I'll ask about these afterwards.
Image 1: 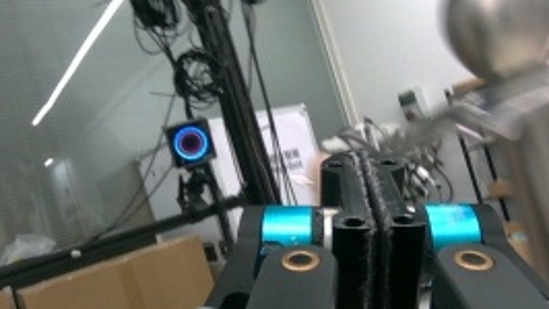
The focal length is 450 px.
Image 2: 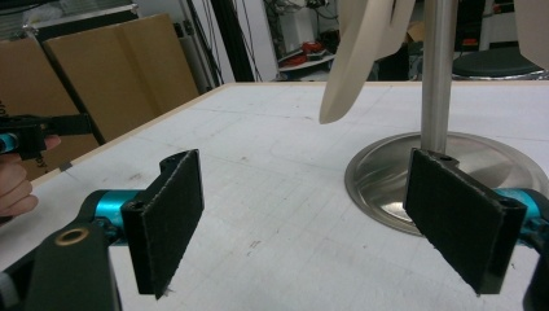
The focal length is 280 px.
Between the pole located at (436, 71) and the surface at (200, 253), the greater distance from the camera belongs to the surface at (200, 253).
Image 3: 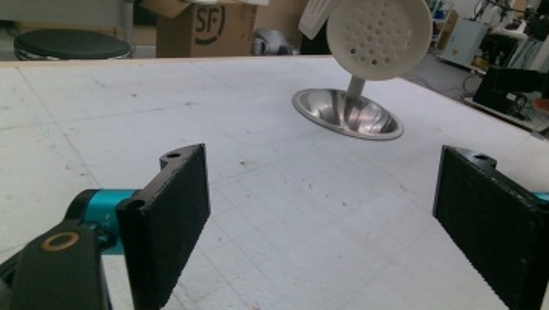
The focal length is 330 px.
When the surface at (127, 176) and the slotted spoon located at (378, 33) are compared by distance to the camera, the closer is the surface at (127, 176).
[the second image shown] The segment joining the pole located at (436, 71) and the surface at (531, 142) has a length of 0.13 m.
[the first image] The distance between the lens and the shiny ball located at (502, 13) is 0.12 m.
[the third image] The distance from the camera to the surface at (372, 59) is 0.38 m.
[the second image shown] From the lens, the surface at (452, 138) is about 0.27 m away.
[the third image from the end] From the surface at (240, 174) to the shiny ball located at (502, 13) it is 1.43 m.
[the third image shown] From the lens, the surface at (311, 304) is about 0.18 m away.
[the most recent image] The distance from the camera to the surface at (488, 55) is 3.67 m.
